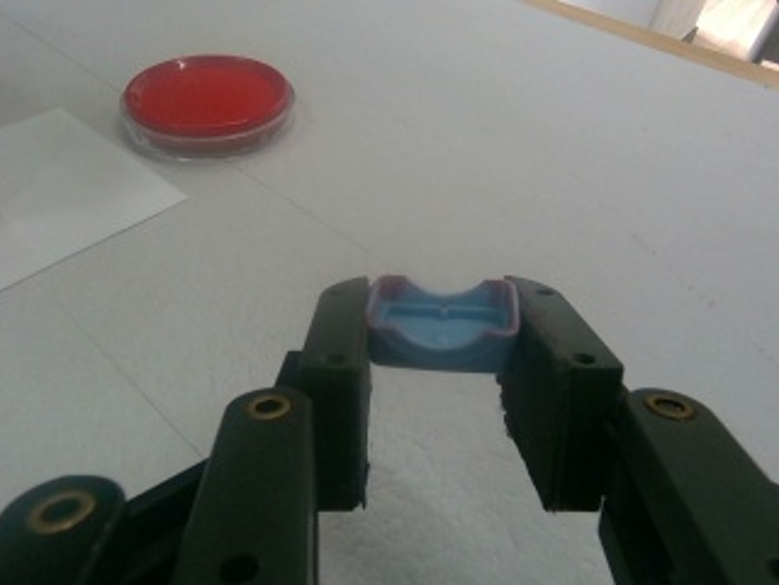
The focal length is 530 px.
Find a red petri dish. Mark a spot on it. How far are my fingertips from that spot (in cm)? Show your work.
Where the fingertips would meet: pixel (430, 322), depth: about 11.2 cm
Red petri dish: pixel (208, 103), depth: about 24.6 cm
Forward = object depth - fingertip depth = 24.6 - 11.2 = 13.4 cm
Right of the fingertips: about -9.3 cm
Down from the fingertips: about -9.4 cm
Distance = sqrt(forward^2 + right^2 + down^2) = sqrt(13.4^2 + (-9.3)^2 + (-9.4)^2) = 18.8 cm
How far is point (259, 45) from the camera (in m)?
0.324
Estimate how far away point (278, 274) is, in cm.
19.2
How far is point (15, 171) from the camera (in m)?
0.222
